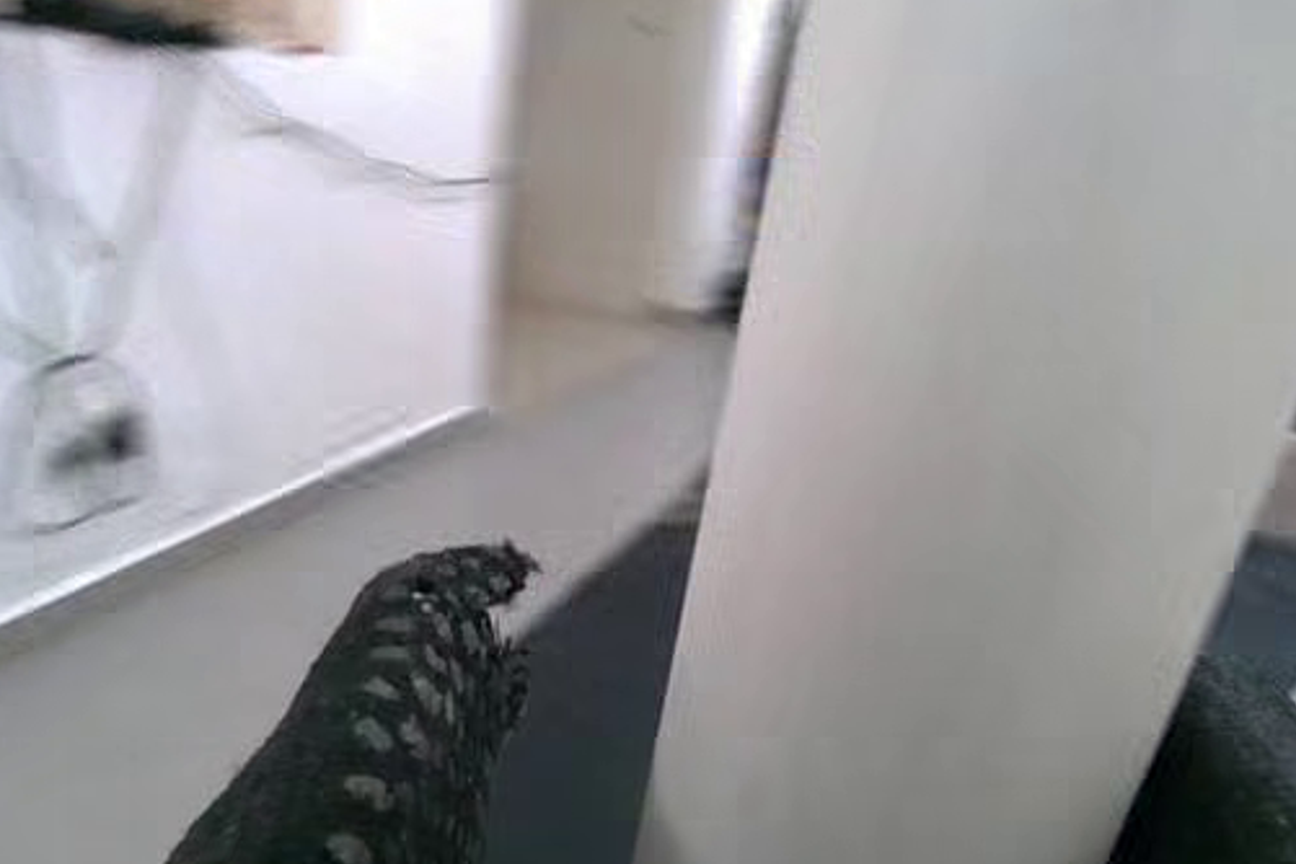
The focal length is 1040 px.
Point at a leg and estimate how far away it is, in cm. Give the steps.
Location: (966, 505)
Edges: (712, 464), (1229, 569)
Size in the image = sqrt((1229 - 712)^2 + (569 - 464)^2) = 528 px
True size: about 3.3 cm
Depth = focal length * true size / size in the image = 1040 * 3.3 / 528 = 6.5 cm
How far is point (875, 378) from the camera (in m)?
0.060
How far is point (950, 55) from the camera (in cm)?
5.4
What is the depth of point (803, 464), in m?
0.064
